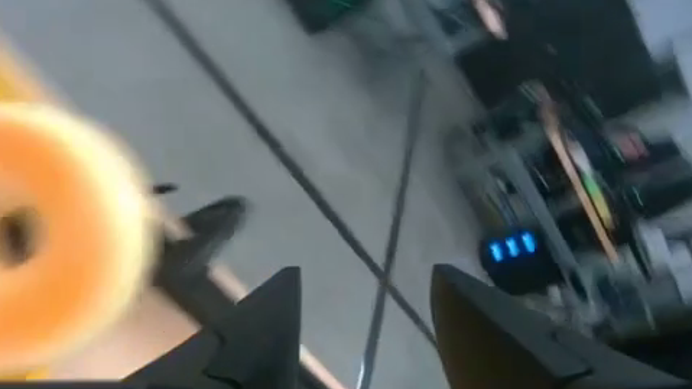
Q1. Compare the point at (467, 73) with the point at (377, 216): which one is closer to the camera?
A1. point at (377, 216)

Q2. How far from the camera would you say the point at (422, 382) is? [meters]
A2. 2.15

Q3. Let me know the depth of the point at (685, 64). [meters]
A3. 3.39

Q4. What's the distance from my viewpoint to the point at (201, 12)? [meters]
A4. 1.86

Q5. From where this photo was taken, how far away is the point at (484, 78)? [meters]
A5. 3.76

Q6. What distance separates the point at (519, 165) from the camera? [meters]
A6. 3.62

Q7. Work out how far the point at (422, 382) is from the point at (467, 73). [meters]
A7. 2.54

